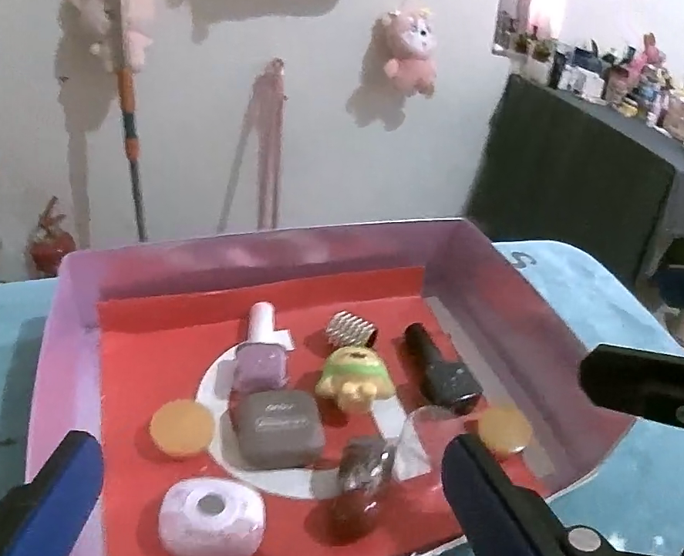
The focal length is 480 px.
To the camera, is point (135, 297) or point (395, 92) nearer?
point (135, 297)

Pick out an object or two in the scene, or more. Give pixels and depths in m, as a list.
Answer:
- pink tray (58, 358): 0.233 m
- lilac polish bottle (261, 358): 0.296 m

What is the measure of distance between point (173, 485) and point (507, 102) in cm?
153.2

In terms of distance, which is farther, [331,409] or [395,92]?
[395,92]

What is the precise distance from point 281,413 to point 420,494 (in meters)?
0.095

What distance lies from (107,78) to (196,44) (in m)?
0.232

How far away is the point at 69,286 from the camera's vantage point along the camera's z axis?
0.278m

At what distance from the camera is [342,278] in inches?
14.40

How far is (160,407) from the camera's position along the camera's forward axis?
0.901 feet

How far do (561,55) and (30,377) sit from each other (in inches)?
63.53

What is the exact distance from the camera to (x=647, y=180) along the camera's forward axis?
3.279 feet

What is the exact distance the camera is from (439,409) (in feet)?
0.868

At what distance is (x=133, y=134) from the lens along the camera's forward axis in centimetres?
95.8

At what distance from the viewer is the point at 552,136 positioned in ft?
4.202

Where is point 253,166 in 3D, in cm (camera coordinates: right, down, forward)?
(-24.1, -31.4, 129.0)

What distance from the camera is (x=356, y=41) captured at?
1.181 meters

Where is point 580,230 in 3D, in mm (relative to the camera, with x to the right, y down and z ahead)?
(681, -140, 1230)

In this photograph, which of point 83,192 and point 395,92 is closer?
point 83,192
